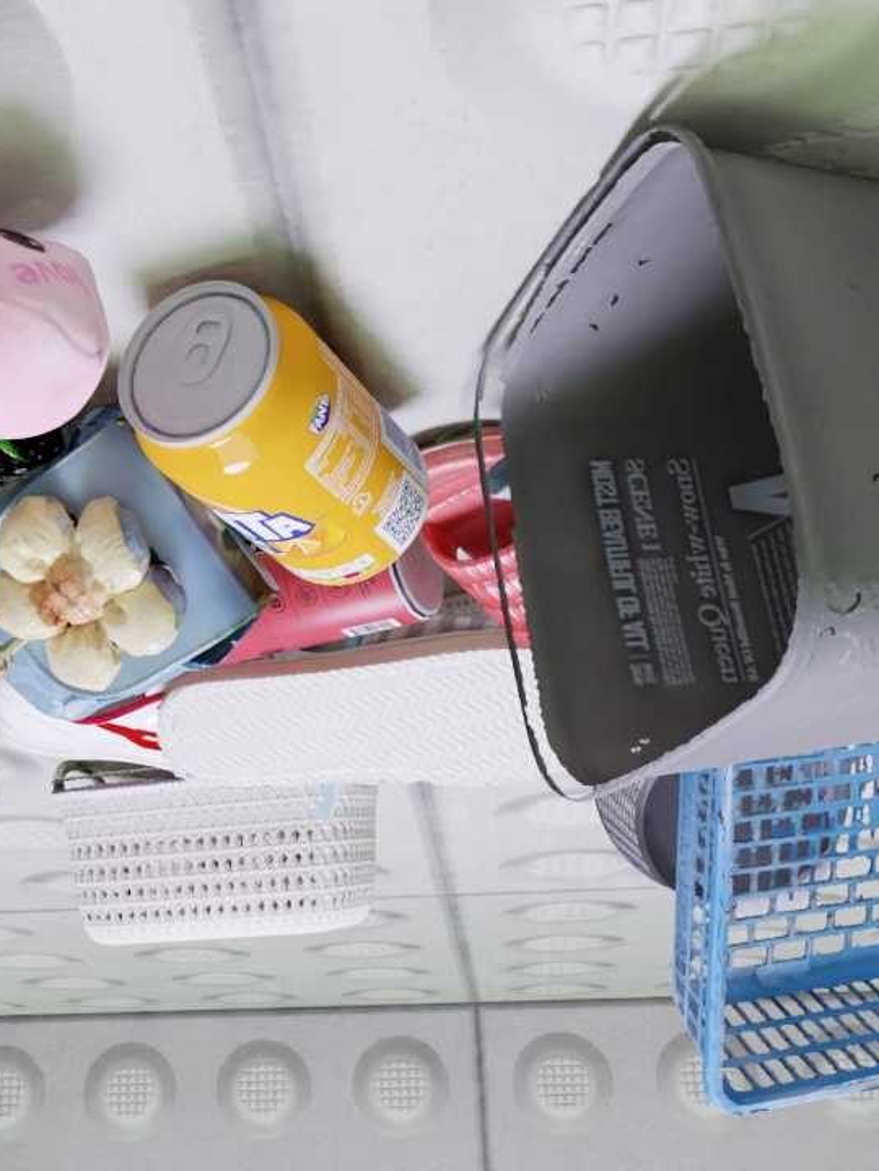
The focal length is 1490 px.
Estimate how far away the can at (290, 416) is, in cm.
60.5
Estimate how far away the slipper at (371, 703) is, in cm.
84.8
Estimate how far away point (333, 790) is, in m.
0.886
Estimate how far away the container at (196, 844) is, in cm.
112.6
